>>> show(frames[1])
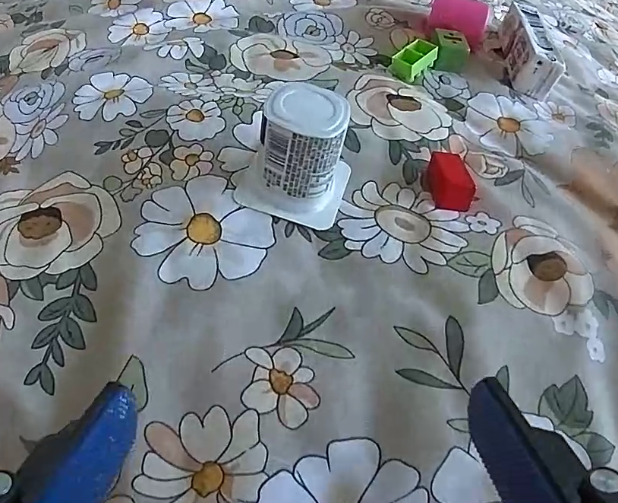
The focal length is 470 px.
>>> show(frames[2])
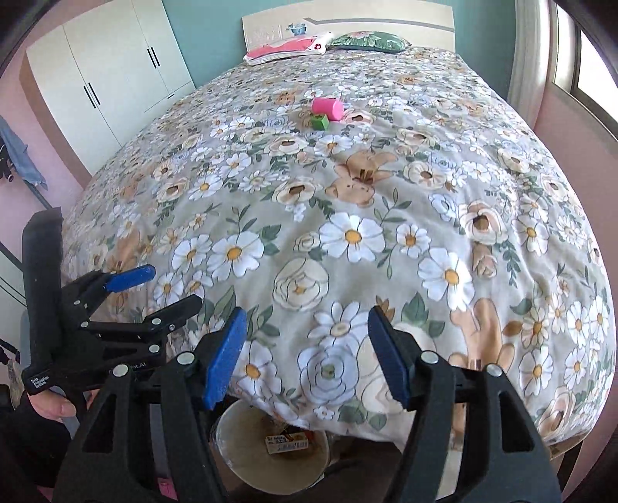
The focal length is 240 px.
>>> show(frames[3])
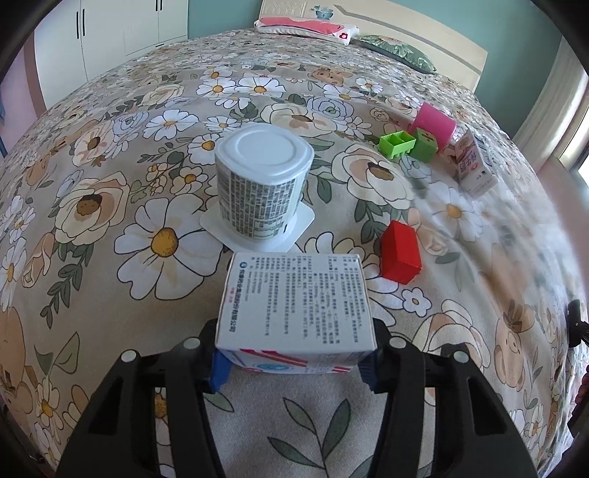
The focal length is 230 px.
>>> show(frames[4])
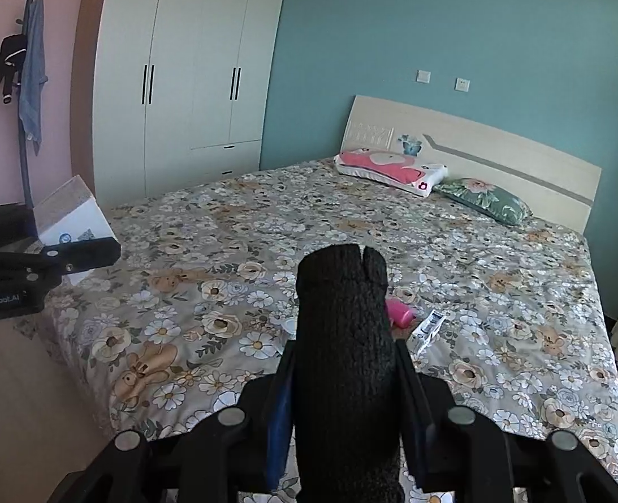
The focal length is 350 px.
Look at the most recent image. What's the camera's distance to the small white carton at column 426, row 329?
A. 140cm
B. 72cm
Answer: B. 72cm
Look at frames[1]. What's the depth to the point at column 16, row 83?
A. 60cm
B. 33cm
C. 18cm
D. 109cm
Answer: B. 33cm
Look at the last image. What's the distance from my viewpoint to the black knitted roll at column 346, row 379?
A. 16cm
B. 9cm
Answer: B. 9cm
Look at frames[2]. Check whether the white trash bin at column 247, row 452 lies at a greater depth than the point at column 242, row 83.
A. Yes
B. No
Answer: B. No
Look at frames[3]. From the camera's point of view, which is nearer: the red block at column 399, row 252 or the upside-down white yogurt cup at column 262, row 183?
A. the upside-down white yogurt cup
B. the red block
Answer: A. the upside-down white yogurt cup
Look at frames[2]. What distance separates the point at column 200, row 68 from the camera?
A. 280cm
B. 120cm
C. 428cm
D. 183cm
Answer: D. 183cm
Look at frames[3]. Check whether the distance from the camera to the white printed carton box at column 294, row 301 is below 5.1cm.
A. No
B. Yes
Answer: A. No
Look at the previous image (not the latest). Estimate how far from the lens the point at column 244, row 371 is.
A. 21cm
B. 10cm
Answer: B. 10cm
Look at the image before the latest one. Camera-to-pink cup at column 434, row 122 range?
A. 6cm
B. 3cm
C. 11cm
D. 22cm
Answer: D. 22cm
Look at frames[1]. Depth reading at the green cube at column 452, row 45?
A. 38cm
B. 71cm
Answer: A. 38cm
